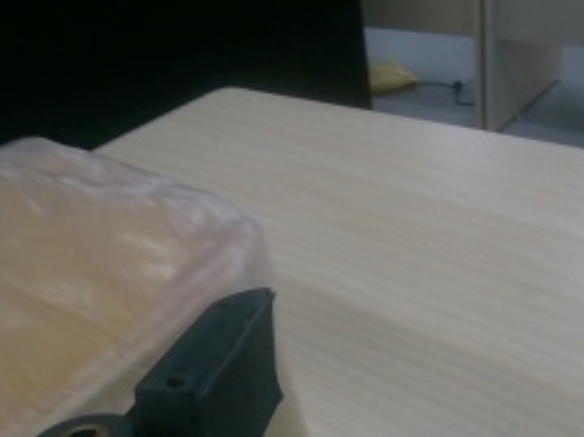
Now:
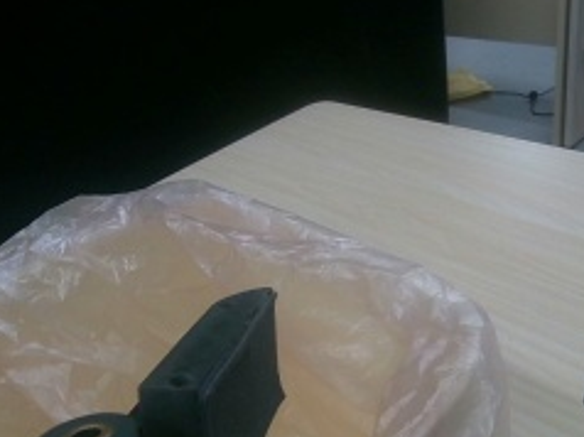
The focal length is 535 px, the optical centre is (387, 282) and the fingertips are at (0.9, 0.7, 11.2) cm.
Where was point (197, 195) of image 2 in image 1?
[36, 149]
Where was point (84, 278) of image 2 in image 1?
out of view
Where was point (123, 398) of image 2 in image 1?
out of view
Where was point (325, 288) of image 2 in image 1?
[135, 216]
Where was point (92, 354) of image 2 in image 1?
out of view
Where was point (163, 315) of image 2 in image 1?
[14, 264]
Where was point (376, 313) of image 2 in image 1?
[177, 234]
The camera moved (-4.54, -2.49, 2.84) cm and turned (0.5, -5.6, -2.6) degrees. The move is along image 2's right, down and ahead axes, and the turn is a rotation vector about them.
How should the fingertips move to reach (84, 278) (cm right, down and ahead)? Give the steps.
Same point in image 1: out of view, so can't triangulate
Estimated depth: about 19.9 cm
Right of the camera = (x - centre x) * depth / focal length = (84 - 387) * 19.9 / 535 = -11.3 cm
Down from the camera = (y - centre y) * depth / focal length = (278 - 282) * 19.9 / 535 = -0.1 cm
From the fingertips = (right, down, depth) - fingertips = (-11.3, -0.1, 19.9) - (0.9, 0.7, 11.2) = (-12.2, -0.8, 8.7) cm
Between the fingers? no
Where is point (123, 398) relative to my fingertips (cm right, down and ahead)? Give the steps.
Same point in image 1: out of view, so can't triangulate
Estimated depth: about 21.1 cm
Right of the camera = (x - centre x) * depth / focal length = (123 - 387) * 21.1 / 535 = -10.4 cm
Down from the camera = (y - centre y) * depth / focal length = (398 - 282) * 21.1 / 535 = 4.6 cm
From the fingertips = (right, down, depth) - fingertips = (-10.4, 4.6, 21.1) - (0.9, 0.7, 11.2) = (-11.3, 3.9, 9.9) cm
Between the fingers? no
